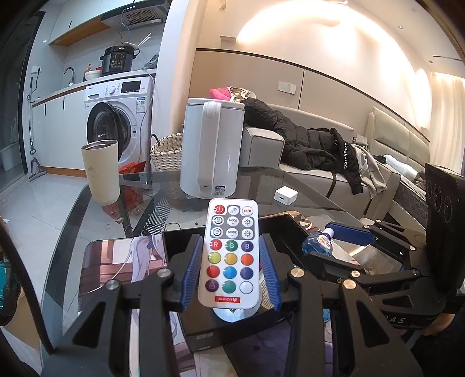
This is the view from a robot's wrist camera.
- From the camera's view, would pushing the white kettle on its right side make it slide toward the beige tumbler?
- Yes
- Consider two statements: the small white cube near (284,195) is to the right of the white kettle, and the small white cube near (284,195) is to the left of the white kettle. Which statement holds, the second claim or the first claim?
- The first claim
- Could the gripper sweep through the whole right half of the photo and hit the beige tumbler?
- No
